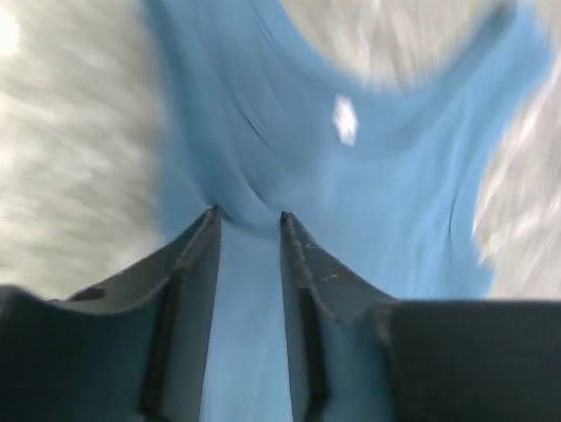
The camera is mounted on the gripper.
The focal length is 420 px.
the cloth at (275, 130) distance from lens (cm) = 23.1
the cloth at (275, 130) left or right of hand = right
